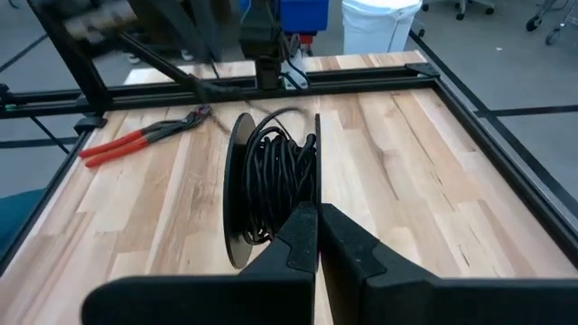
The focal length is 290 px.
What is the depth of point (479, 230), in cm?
39.6
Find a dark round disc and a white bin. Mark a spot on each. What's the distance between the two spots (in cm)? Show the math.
Dark round disc: pixel (236, 211), depth ≈ 12.4 cm
White bin: pixel (377, 19), depth ≈ 153.6 cm
Difference in the image plane ≈ 92.4 cm
Depth difference = 153.6 − 12.4 = 141.2 cm
Total distance = √(difference in the image plane² + depth difference²) = √(92.4² + 141.2²) = 168.7 cm
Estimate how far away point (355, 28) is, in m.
1.62
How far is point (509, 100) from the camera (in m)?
1.94
